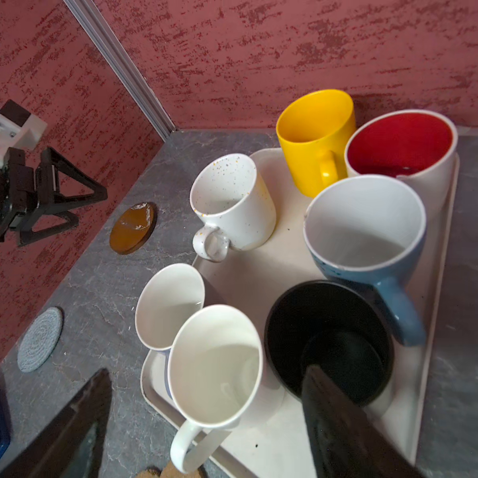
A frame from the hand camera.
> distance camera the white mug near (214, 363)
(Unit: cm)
26.1 centimetres
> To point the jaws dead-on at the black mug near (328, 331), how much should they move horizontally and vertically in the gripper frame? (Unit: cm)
right 12.6 centimetres and down 11.1 centimetres
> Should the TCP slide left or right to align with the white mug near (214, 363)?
right
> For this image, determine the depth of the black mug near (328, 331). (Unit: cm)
26.2 centimetres
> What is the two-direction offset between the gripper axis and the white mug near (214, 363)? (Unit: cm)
right 1.3 centimetres and down 13.7 centimetres
